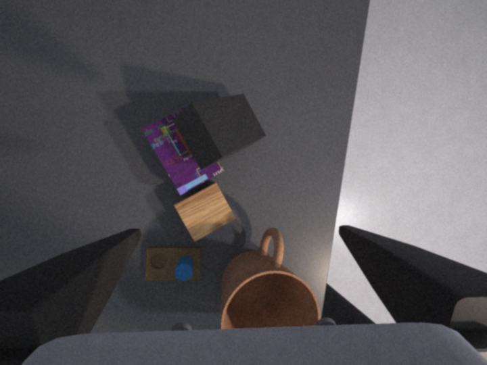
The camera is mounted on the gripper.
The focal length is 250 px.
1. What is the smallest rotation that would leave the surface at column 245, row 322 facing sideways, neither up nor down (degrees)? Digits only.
4
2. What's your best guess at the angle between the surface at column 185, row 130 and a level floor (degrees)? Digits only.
47
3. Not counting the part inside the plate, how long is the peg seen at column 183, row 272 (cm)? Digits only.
2.7
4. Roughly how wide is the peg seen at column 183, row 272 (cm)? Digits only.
2.0
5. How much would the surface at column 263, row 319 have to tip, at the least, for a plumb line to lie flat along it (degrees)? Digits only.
4
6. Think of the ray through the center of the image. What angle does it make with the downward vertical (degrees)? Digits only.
9
